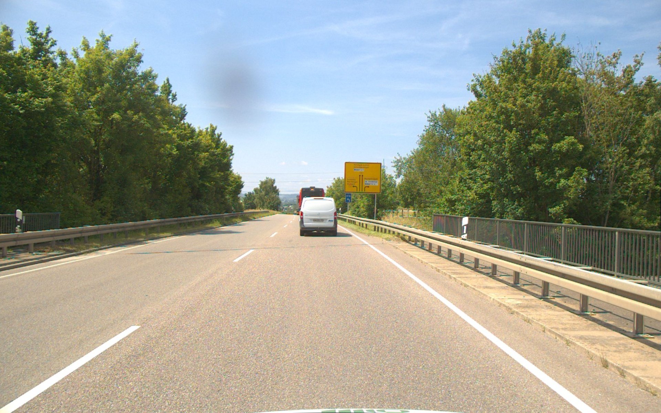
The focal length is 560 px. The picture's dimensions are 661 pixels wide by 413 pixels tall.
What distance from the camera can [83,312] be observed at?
8.10m

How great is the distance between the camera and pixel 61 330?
666 cm

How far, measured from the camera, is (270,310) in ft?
26.5

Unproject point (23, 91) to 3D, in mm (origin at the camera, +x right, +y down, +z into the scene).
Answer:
(-11481, -3899, 20414)

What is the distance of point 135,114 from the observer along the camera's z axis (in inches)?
1162

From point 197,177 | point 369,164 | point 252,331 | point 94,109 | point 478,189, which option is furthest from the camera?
point 369,164

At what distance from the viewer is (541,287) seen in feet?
33.1

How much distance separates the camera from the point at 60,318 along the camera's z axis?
7.45 metres

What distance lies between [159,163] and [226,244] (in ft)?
55.1

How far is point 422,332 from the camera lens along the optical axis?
21.8 ft

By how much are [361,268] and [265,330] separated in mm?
6937

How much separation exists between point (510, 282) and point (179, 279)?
21.6 feet

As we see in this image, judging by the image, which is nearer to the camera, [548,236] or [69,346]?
[69,346]

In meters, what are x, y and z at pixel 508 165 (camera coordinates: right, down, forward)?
(6.98, -1.47, 22.46)

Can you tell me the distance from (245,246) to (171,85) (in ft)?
82.2

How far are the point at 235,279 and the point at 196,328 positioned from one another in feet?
14.6

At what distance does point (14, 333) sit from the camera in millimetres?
6630

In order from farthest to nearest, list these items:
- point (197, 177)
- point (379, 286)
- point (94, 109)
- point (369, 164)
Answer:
point (369, 164)
point (197, 177)
point (94, 109)
point (379, 286)

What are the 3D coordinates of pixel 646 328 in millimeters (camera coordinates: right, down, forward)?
(3580, 1382, 6406)

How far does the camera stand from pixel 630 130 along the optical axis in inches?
968

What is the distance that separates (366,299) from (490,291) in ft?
7.16

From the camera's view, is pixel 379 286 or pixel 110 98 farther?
pixel 110 98

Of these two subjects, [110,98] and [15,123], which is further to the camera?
[110,98]
